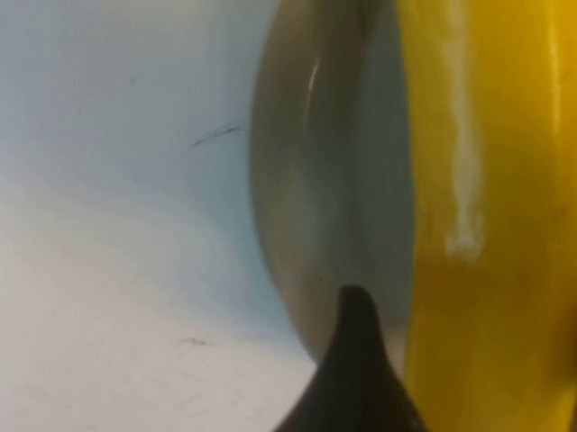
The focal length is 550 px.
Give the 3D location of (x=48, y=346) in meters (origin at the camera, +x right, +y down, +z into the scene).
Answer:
(-0.083, 0.042, 0.191)

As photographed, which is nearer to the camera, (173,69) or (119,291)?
(173,69)

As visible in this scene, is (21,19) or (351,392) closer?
(351,392)

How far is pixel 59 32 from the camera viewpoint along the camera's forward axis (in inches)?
6.04

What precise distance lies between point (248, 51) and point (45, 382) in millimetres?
135

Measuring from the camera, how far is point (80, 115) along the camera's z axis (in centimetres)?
16.2

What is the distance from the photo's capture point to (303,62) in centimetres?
15.2

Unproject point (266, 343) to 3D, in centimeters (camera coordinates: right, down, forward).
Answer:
(-0.7, 3.9, 18.2)

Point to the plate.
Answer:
[315,180]

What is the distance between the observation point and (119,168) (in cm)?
16.9

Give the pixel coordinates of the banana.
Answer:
[487, 180]

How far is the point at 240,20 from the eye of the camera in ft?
0.501

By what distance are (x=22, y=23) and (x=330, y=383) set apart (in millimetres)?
133

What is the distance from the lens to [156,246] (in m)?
0.177

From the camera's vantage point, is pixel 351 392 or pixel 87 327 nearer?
pixel 351 392

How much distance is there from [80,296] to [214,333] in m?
0.046

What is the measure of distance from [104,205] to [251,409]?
0.085m

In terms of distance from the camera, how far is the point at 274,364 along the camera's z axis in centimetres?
18.5

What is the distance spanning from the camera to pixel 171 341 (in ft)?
0.612
